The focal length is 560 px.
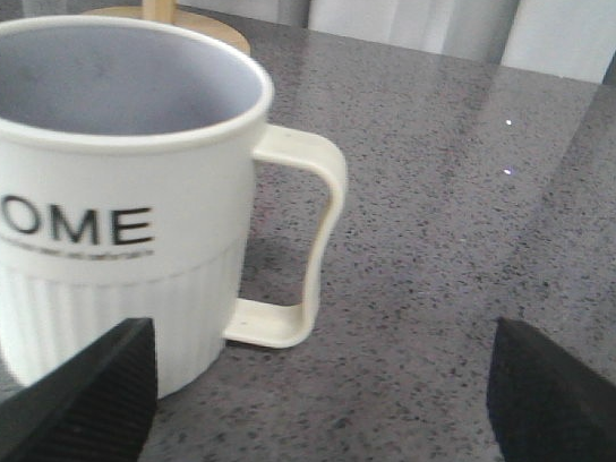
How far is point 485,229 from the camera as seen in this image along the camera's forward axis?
11.48 inches

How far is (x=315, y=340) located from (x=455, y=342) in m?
0.06

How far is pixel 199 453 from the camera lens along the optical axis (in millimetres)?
171

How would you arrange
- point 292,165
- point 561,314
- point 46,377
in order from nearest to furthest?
1. point 46,377
2. point 292,165
3. point 561,314

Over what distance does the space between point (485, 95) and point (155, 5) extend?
0.26 meters

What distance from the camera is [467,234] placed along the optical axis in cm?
28.5

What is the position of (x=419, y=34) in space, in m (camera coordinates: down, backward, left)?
(-0.180, -0.510, -0.102)

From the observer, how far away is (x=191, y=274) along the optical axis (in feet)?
0.51

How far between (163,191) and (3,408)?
0.192 feet

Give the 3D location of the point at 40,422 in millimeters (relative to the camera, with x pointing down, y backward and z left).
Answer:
(27, -82, 38)

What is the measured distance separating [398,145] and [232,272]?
0.682ft

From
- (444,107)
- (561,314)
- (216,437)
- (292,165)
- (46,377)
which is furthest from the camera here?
(444,107)

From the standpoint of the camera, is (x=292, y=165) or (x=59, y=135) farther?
(x=292, y=165)

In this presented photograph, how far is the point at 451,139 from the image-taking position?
37.3cm

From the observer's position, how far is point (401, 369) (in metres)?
0.21

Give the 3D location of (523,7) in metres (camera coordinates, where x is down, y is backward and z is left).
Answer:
(-0.197, -0.489, -0.190)

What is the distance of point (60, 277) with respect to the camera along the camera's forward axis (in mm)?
141

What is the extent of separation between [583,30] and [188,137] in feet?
1.55

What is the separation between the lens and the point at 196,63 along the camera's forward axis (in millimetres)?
182

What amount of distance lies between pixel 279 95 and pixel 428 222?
158mm

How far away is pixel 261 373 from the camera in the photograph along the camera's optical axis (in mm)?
197

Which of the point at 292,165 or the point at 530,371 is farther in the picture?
the point at 292,165
